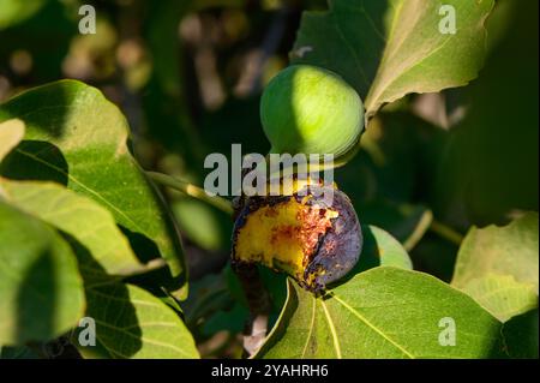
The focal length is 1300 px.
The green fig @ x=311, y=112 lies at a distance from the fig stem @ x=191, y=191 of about 5.3 cm.
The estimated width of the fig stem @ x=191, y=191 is 0.4 cm.
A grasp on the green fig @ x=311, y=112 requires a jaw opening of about 3.8 cm.
